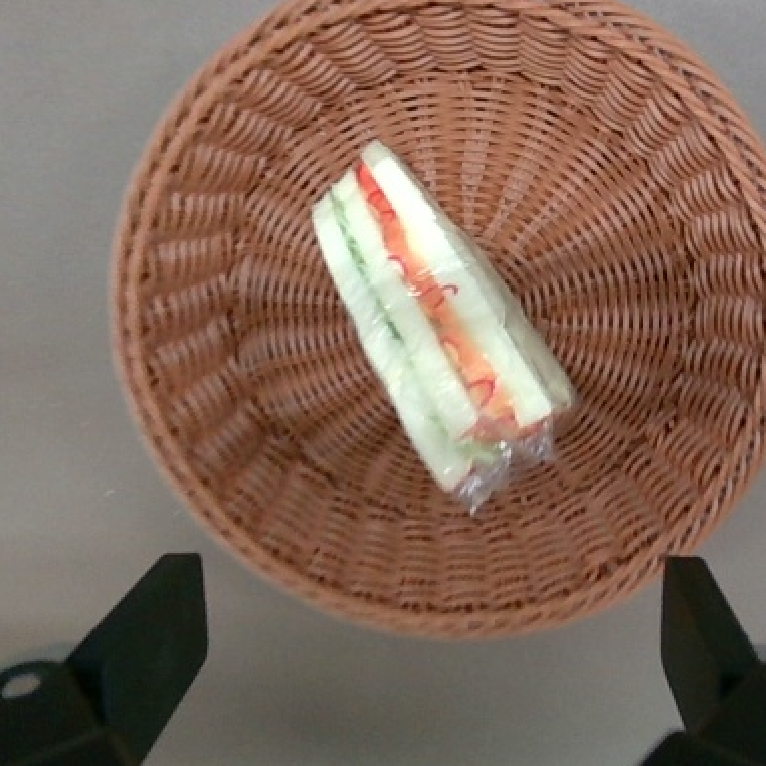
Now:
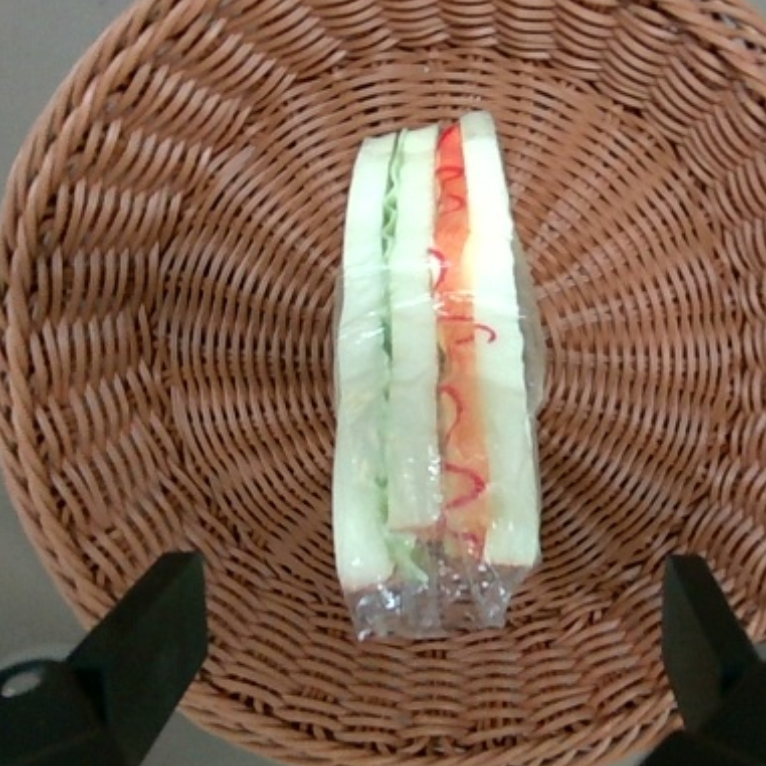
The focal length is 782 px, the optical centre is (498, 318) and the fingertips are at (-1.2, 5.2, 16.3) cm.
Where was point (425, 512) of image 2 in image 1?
[465, 418]
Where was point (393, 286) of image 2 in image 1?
[379, 295]
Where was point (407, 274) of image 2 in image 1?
[383, 283]
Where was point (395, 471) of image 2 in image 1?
[438, 406]
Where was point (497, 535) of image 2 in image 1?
[519, 408]
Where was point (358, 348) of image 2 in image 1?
[379, 348]
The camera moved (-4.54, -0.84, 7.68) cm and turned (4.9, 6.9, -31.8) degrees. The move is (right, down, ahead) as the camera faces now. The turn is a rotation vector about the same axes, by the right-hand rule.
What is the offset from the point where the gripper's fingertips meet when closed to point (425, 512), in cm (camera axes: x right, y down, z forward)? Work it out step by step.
Match in image 1: (465, 418)
Lens distortion: small
Corrected for the turn = (465, 418) rotated by (-4.9, -6.9, 31.8) degrees = (305, 426)
Parallax in x = 305 − 425 = -120 px
Pixels from centre = 305 − 498 = -193 px
Depth = (focal length × move right − pixels from centre × move ahead) ÷ parallax = (782 × (-4.54) − (-193) × 7.68) ÷ (-120) = (-3550.28 − (-1482.24)) ÷ (-120) = -2068.04 ÷ (-120) = 17.2 cm
Right of the camera = (x − centre x) × depth ÷ focal length = (425 − 498) × 17.2 ÷ 782 = -1.6 cm
Down from the camera = (y − centre y) × depth ÷ focal length = (512 − 318) × 17.2 ÷ 782 = 4.3 cm
Offset = (right, down, depth) − fingertips = (-1.6, 4.3, 17.2) − (-1.2, 5.2, 16.3) = (-0.4, -0.9, 0.9) cm
Between the fingers? maybe
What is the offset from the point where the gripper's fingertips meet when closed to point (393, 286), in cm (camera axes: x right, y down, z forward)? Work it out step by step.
Match in image 1: (379, 295)
Lens distortion: small
Corrected for the turn = (379, 295) rotated by (-4.9, -6.9, 31.8) degrees = (298, 272)
Parallax in x = 298 − 393 = -95 px
Pixels from centre = 298 − 498 = -200 px
Depth = (focal length × move right − pixels from centre × move ahead) ÷ parallax = (782 × (-4.54) − (-200) × 7.68) ÷ (-95) = (-3550.28 − (-1536)) ÷ (-95) = -2014.28 ÷ (-95) = 21.2 cm
Right of the camera = (x − centre x) × depth ÷ focal length = (393 − 498) × 21.2 ÷ 782 = -2.8 cm
Down from the camera = (y − centre y) × depth ÷ focal length = (286 − 318) × 21.2 ÷ 782 = -0.9 cm
Offset = (right, down, depth) − fingertips = (-2.8, -0.9, 21.2) − (-1.2, 5.2, 16.3) = (-1.6, -6.1, 4.9) cm
Between the fingers? no
